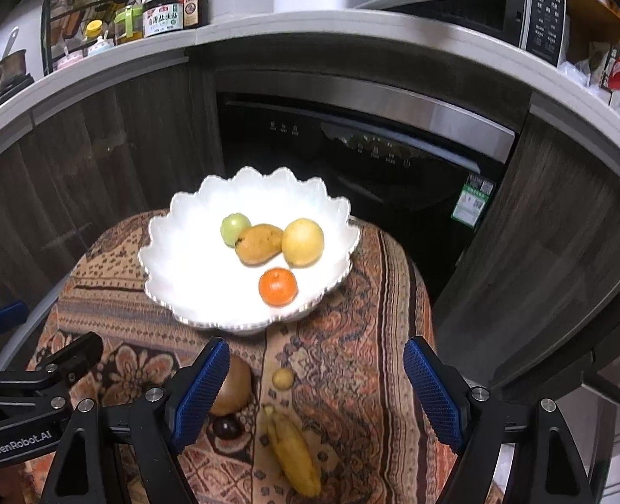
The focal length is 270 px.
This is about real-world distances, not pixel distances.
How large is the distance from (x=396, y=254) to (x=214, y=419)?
33.4 cm

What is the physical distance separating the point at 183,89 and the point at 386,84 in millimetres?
444

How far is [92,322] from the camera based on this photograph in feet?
0.92

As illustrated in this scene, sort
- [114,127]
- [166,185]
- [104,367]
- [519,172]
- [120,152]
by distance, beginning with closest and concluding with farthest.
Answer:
1. [104,367]
2. [519,172]
3. [114,127]
4. [120,152]
5. [166,185]

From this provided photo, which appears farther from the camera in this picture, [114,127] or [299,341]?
[114,127]

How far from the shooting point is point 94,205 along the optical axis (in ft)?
1.35

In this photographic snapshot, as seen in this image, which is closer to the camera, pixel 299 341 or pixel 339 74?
pixel 299 341

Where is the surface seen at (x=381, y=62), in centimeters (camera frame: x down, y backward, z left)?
(-28.0, -30.7, -10.2)

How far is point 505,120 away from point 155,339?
0.54m

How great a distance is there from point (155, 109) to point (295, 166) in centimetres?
34.1

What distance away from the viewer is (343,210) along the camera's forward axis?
1.196 feet

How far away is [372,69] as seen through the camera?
1.058ft

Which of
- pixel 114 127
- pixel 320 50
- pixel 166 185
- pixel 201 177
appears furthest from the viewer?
pixel 201 177

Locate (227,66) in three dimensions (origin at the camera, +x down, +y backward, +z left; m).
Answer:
(-0.399, -0.447, 0.176)

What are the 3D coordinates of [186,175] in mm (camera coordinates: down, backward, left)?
(-199, -610, 314)

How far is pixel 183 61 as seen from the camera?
42.9cm

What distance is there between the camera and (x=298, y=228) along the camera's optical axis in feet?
1.12

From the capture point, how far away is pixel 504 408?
0.06 m

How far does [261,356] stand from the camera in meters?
0.28

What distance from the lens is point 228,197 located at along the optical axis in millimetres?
415

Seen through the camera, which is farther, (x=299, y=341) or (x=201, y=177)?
(x=201, y=177)

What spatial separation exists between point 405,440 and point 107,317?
0.41 metres

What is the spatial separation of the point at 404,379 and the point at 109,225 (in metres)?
0.62
